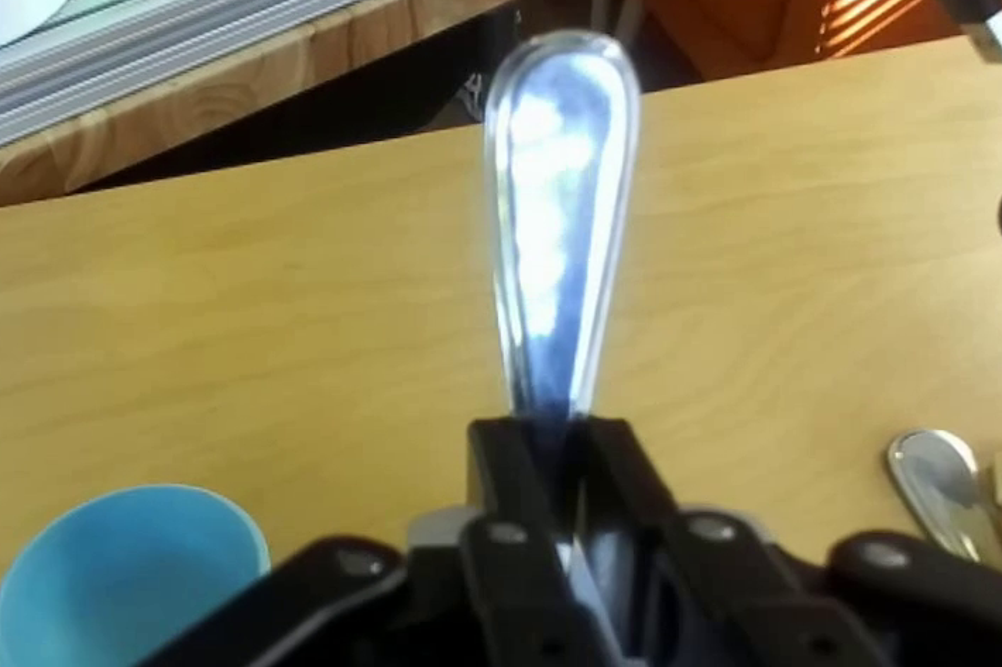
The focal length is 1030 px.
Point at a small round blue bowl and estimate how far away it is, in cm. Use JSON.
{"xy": [117, 588], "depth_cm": 28.2}
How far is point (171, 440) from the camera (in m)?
0.341
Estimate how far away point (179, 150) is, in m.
0.524
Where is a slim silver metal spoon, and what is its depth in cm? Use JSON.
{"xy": [566, 174], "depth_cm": 15.8}
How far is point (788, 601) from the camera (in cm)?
10.5
